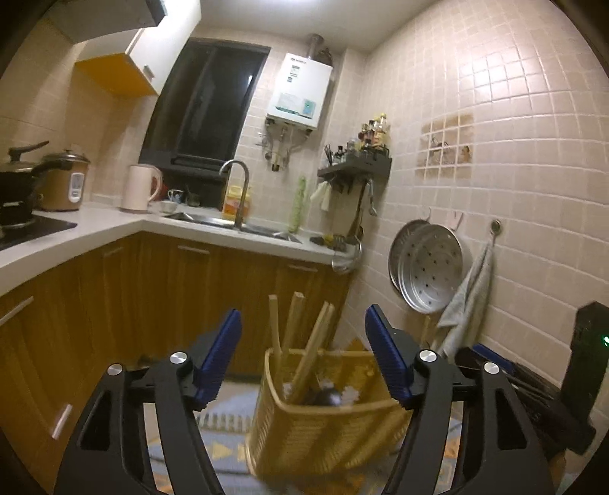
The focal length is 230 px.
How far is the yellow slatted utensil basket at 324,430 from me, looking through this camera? 13.8 centimeters
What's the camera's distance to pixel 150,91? 87.0 centimeters
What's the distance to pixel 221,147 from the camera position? 141.5 centimeters
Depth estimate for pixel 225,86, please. 131.3 centimeters
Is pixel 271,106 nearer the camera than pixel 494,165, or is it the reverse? pixel 494,165
